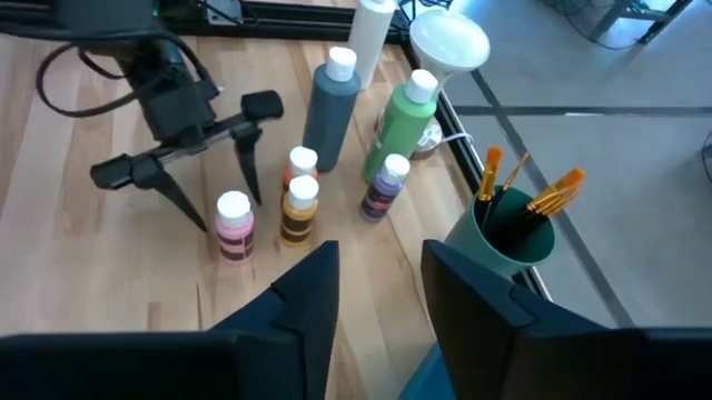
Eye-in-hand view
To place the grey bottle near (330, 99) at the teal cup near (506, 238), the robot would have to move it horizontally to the right in the image.
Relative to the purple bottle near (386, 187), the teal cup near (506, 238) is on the right in the image.
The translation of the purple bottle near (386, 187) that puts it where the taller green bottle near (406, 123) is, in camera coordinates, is 0.020 meters right, 0.066 meters up and 0.009 meters back.
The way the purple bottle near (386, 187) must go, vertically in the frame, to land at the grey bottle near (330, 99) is up.
